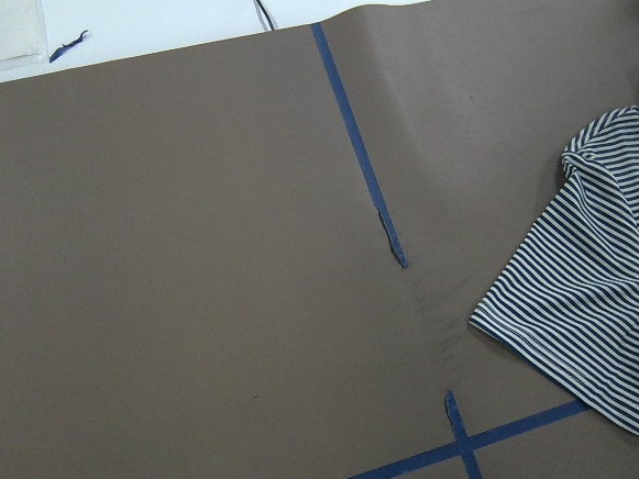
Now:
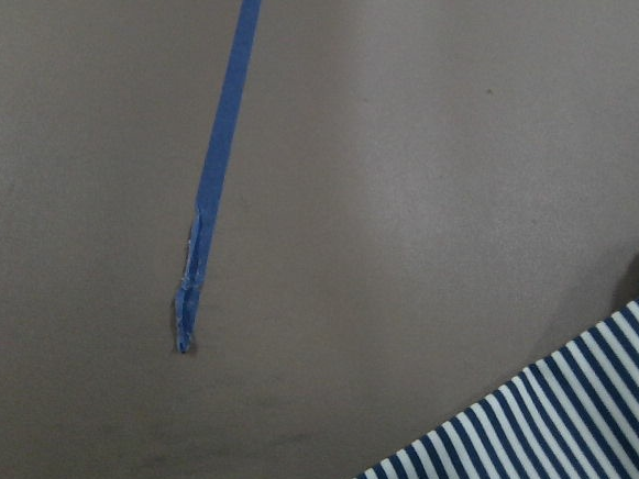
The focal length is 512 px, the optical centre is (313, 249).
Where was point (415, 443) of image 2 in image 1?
[506, 266]
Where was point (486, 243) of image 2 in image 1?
[499, 176]
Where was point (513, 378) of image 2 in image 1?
[530, 229]
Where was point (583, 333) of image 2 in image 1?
[550, 201]
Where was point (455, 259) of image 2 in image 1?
[490, 188]
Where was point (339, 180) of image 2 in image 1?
[427, 170]
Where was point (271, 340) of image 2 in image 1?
[436, 250]
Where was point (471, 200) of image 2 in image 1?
[486, 158]
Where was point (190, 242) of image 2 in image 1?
[383, 222]
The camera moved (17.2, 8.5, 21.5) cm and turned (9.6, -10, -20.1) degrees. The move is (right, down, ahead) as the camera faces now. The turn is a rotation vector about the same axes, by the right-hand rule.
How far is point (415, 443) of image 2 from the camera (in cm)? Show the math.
In image 1: (506, 266)
Lens distortion: small
With the camera's turn undone = (506, 266) rotated by (-9.6, 10, 20.1) degrees = (587, 448)
Shift in x = 587 - 415 = 172 px
Pixels from centre = 587 - 313 = 274 px
Depth = (focal length * move right - pixels from centre * move ahead) / shift = (512 * 17.2 - 274 * 21.5) / 172 = (8806.4 - 5891) / 172 = 2915.4 / 172 = 16.9 cm
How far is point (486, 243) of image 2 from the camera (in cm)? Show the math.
In image 1: (499, 176)
Lens distortion: small
With the camera's turn undone = (499, 176) rotated by (-9.6, 10, 20.1) degrees = (607, 349)
Shift in x = 607 - 486 = 121 px
Pixels from centre = 607 - 313 = 294 px
Depth = (focal length * move right - pixels from centre * move ahead) / shift = (512 * 17.2 - 294 * 21.5) / 121 = (8806.4 - 6321) / 121 = 2485.4 / 121 = 20.5 cm
